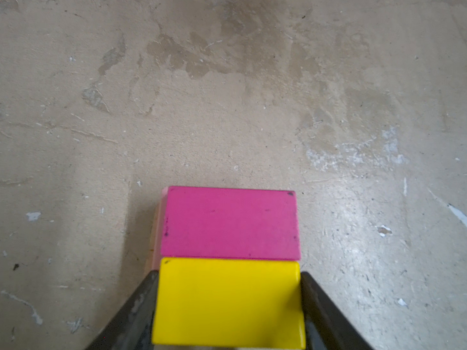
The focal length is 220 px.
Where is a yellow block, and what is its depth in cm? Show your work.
Position in the image: (227, 303)
Edge pixels: (157, 300), (300, 305)
Span in the image = √((300 − 157)² + (305 − 300)²) = 143 px
True span ≈ 5.7 cm
Distance = focal length × true span / span in the image = 220 × 5.7 / 143 = 8.8 cm
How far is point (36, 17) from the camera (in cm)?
19.4
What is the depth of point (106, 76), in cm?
17.5
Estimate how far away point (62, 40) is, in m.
0.186
